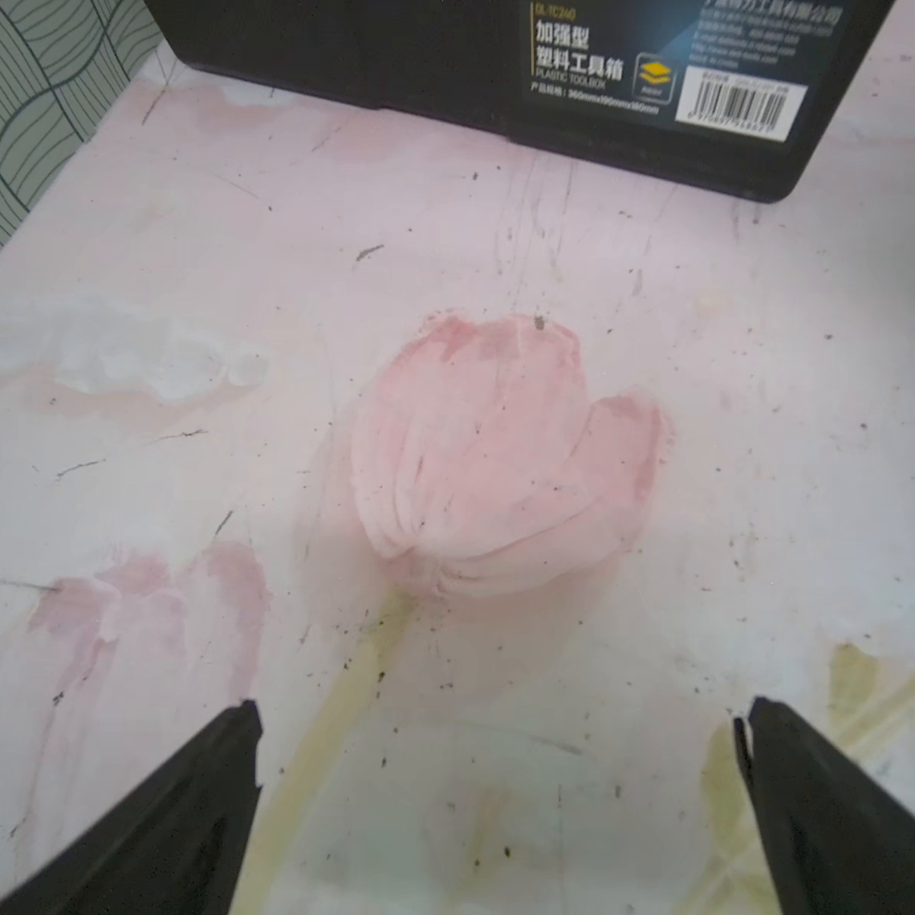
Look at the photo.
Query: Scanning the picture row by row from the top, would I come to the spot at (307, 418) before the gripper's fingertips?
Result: yes
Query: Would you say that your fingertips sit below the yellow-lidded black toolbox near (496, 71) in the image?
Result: yes
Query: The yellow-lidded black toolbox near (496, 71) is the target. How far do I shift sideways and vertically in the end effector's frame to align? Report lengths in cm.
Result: left: 0.3 centimetres / up: 12.2 centimetres
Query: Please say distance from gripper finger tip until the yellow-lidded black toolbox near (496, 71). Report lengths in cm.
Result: 23.3 centimetres
